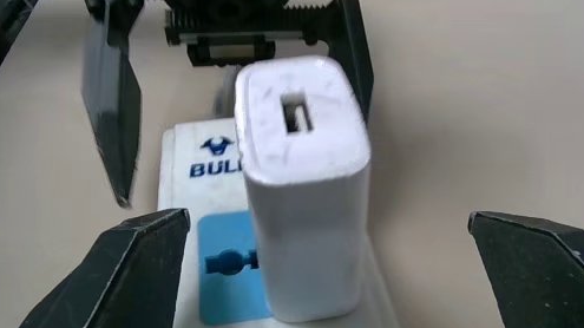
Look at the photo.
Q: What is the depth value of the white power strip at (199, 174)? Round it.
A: Roughly 14 centimetres.
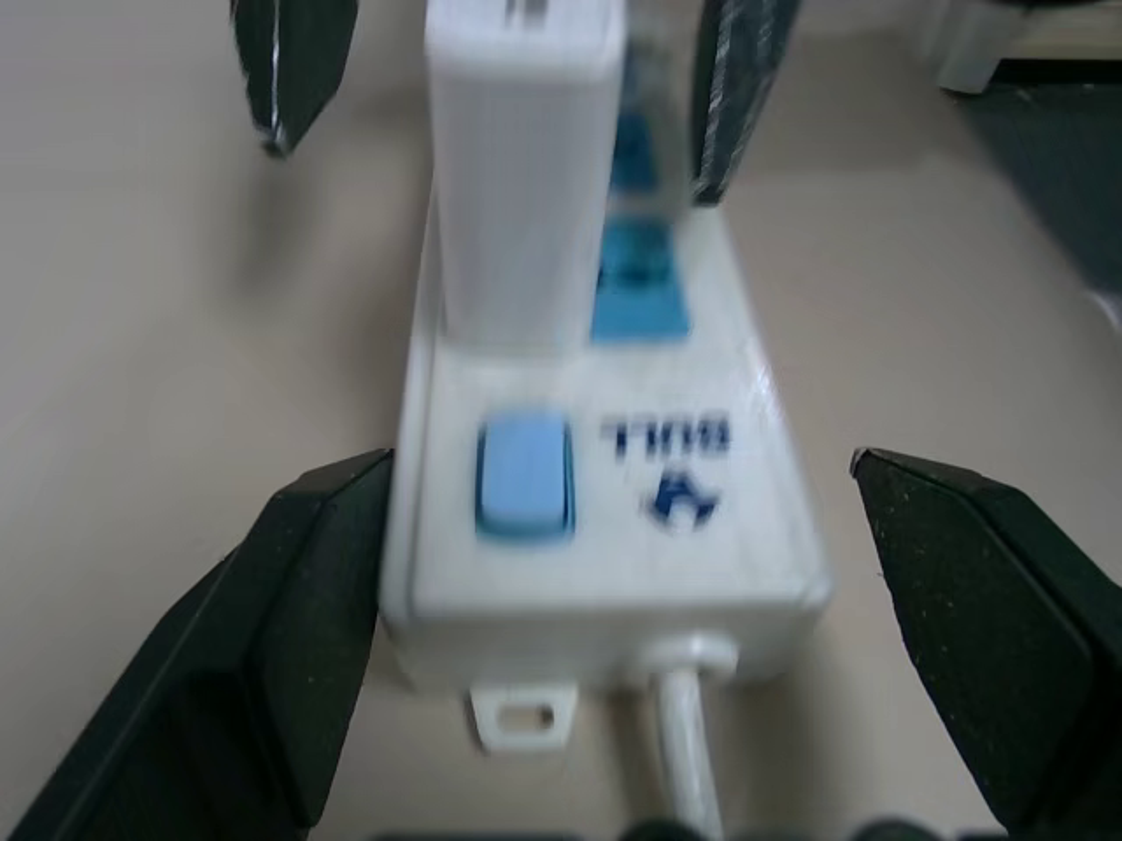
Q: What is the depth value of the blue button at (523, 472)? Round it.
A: Roughly 9 centimetres.
